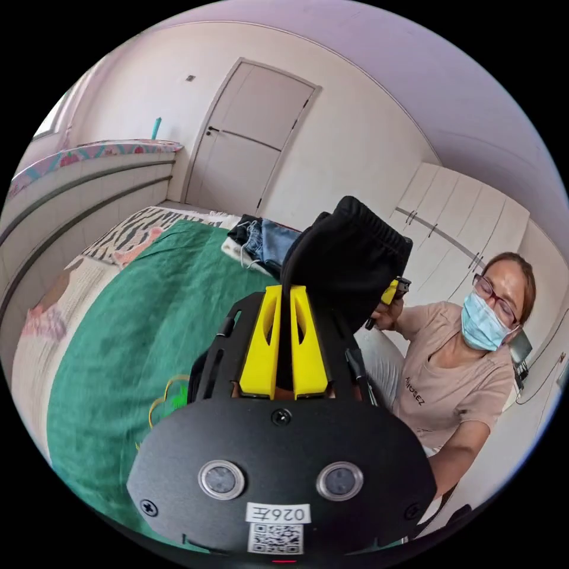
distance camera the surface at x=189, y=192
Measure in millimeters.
2118 mm
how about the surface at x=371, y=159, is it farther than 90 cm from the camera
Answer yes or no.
yes
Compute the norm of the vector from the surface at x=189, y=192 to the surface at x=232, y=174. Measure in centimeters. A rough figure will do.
73 cm
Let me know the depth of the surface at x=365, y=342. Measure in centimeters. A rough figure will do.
58 cm
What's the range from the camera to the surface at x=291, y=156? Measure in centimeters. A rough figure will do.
208 cm
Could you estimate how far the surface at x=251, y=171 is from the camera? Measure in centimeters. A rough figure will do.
215 cm
